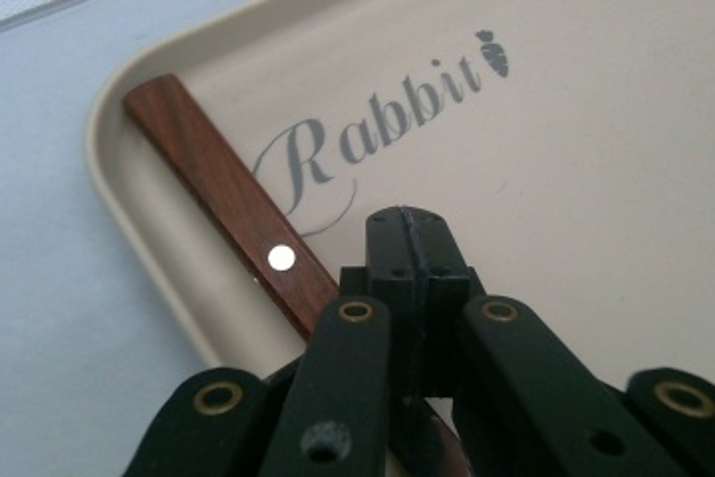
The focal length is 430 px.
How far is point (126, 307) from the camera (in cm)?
10.5
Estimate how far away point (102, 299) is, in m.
0.10
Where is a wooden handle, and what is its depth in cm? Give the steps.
Position in the image: (229, 209)
Opposite edges: (215, 217), (259, 183)
Size in the image = √((259 - 215)² + (217 - 183)²) = 56 px
Actual size ≈ 1.4 cm
Distance from the camera = focal length · actual size / size in the image = 430 · 1.4 / 56 = 10.8 cm
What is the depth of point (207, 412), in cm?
5.4
